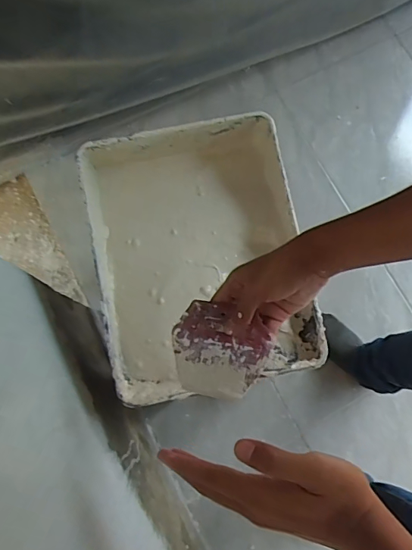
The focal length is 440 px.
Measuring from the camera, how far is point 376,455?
102.7 cm

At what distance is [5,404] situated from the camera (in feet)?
1.174

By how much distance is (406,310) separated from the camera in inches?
42.45

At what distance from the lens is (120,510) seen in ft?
1.677

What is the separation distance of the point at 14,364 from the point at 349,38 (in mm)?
1195

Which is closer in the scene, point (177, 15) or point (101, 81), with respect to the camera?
point (177, 15)

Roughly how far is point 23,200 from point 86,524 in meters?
0.891

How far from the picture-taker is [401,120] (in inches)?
47.08

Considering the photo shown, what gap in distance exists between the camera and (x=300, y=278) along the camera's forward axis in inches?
16.55

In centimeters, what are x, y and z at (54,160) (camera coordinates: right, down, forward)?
(-38.5, -29.3, 111.9)

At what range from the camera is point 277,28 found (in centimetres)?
101.4

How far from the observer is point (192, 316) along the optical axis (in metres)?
0.460

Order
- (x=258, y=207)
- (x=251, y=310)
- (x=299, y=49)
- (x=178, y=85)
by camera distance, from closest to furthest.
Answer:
(x=251, y=310) → (x=258, y=207) → (x=178, y=85) → (x=299, y=49)

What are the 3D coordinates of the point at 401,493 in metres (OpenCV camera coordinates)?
(0.336, 0.377, 0.757)

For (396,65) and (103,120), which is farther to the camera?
(396,65)

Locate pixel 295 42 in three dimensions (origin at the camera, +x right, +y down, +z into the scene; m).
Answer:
(0.228, -0.592, 1.116)

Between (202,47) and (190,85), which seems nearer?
(202,47)

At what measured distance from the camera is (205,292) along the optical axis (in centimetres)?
59.8

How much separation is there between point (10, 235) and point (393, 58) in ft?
3.698

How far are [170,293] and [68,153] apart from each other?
0.689m

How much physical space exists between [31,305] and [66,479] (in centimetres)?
24.0

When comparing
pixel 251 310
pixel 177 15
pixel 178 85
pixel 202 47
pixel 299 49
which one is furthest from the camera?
pixel 299 49

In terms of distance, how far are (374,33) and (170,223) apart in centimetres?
96.8
